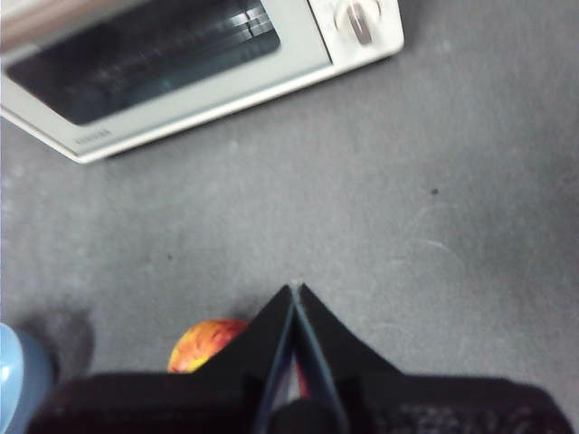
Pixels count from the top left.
What offset, measured in the gripper's frame, separates the fingertips from the blue bowl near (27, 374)?
Left by 21.6 cm / down by 16.5 cm / forward by 14.4 cm
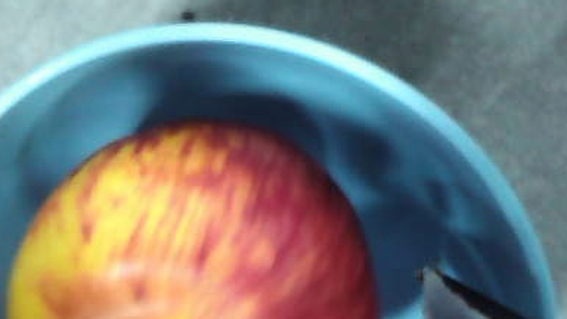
What offset, measured in the gripper's frame, separates the fingertips from the blue bowl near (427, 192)?
Right by 4.5 cm / up by 1.7 cm / forward by 1.0 cm
